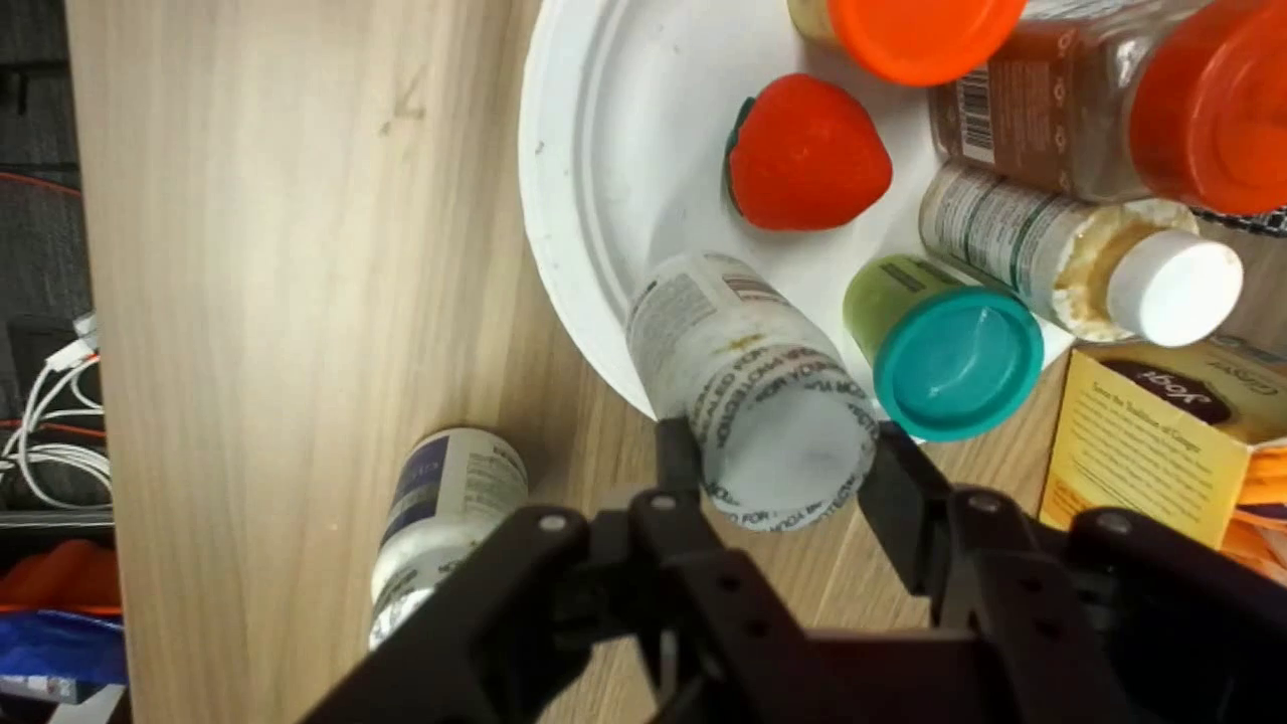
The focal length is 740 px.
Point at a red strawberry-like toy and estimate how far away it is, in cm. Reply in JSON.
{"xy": [809, 157], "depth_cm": 20.0}
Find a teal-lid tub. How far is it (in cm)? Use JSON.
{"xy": [955, 357], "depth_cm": 22.9}
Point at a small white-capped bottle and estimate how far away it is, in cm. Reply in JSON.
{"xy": [1046, 241], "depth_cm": 19.5}
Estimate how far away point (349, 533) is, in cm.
28.2
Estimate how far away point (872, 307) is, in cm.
24.4
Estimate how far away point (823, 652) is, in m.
0.092
